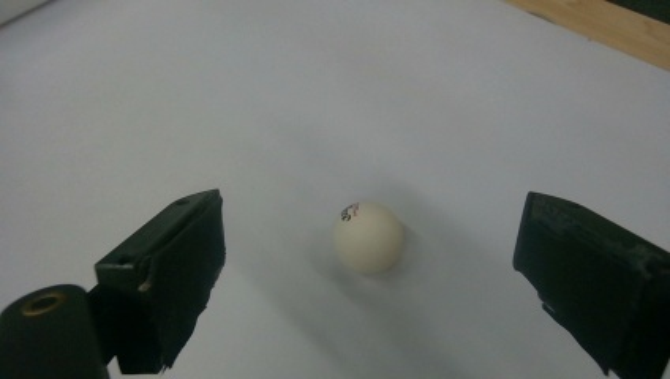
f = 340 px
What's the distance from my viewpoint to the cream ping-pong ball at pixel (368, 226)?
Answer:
179 mm
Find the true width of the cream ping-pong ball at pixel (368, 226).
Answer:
36 mm
